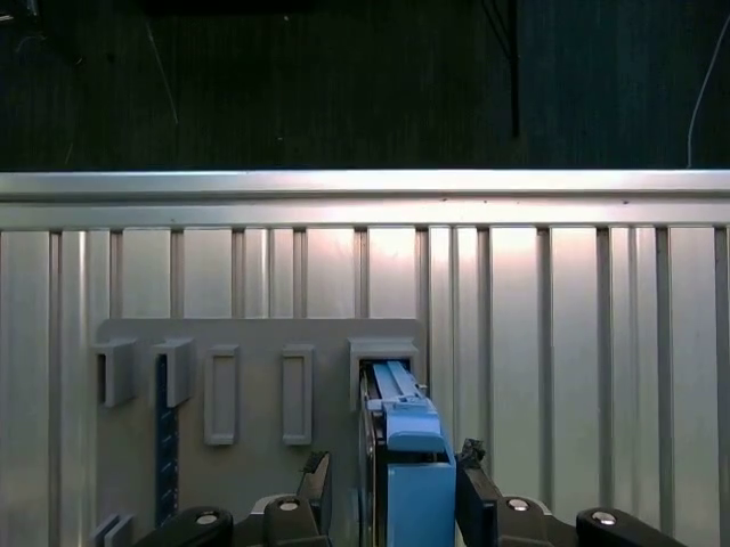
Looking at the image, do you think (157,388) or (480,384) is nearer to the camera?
(157,388)

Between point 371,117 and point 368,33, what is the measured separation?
8.47 inches

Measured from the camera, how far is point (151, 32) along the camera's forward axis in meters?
1.115

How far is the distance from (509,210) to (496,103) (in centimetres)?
94.9

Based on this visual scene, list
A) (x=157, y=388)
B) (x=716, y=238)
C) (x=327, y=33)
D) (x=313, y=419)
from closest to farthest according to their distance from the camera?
1. (x=157, y=388)
2. (x=313, y=419)
3. (x=716, y=238)
4. (x=327, y=33)

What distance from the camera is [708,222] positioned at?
0.969ft

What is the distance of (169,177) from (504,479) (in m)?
0.291

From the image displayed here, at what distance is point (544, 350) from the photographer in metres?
0.293

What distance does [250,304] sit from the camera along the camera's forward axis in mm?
289

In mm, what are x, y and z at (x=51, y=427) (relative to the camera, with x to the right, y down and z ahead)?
(-201, 96, 286)

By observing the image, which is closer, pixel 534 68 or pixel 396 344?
pixel 396 344

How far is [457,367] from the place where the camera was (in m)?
0.291

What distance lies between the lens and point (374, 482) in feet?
0.450

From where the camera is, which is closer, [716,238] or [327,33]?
[716,238]

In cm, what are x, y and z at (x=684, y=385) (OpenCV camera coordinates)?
(21.0, 7.0, 29.2)

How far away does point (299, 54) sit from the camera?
1117 mm

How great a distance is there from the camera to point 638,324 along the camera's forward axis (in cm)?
29.3

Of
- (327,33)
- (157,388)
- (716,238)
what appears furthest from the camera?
(327,33)

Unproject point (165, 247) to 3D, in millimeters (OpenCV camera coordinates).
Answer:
(-128, -20, 289)

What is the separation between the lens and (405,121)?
3.664 feet

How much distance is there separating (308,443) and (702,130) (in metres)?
1.339

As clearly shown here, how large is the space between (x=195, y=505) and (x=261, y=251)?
0.537 feet

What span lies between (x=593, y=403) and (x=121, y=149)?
118.5cm
